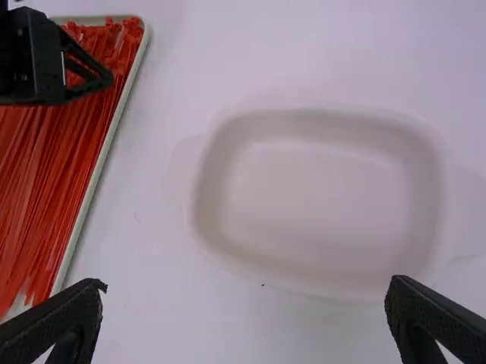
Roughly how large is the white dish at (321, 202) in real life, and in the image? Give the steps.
Real span ≈ 18.6 cm
Edges: (194, 203), (448, 206)
Span in pixels = √((448 - 194)² + (206 - 203)²) = 254 px
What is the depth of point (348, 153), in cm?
26.3
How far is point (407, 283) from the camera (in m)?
0.084
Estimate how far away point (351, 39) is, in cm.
30.2
